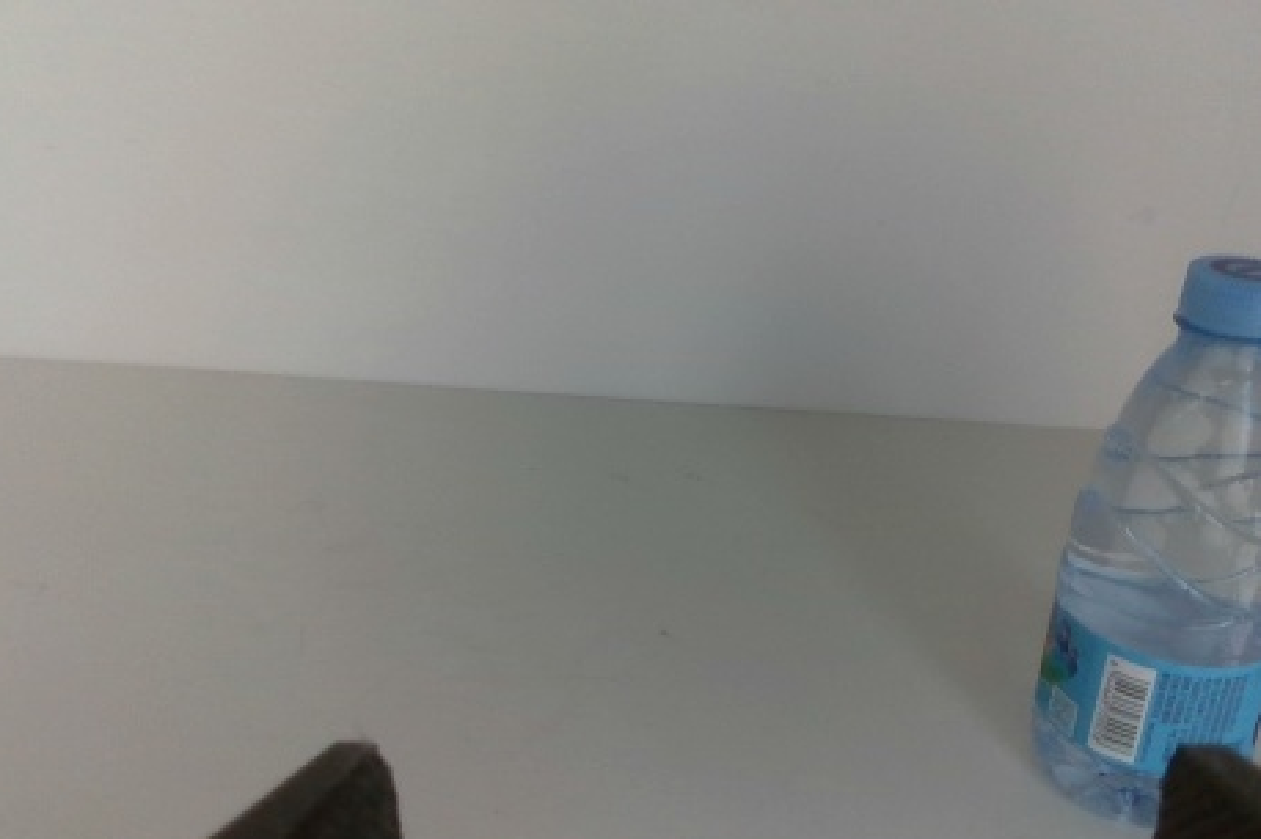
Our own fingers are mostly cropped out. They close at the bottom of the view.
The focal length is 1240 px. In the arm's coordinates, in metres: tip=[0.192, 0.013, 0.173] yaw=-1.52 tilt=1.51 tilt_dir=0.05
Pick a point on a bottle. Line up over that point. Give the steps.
Bottle: pixel (1179, 579)
Where the gripper would land: below the picture
Offset right in the picture ≈ 0.123 m
Offset up in the picture ≈ 0.205 m
Picture right, in the arm's axes = (cos(yaw), sin(yaw)) = (cos(-1.52), sin(-1.52)) = (0.051, -0.999)
Picture up, in the arm's axes = (-sin(yaw), cos(yaw)) = (0.999, 0.051)
Move = offset right × picture right + offset up × picture up = 0.123 × (0.051, -0.999) + 0.205 × (0.999, 0.051) = (0.211, -0.112) m
Goal = tip + move = (0.192, 0.013) + (0.211, -0.112) = (0.403, -0.099) m
Length of the move = √(0.211² + (-0.112)²) = 0.239 m
Already lined up (within 0.02 m)? 0.239 ≥ 0.02, so no
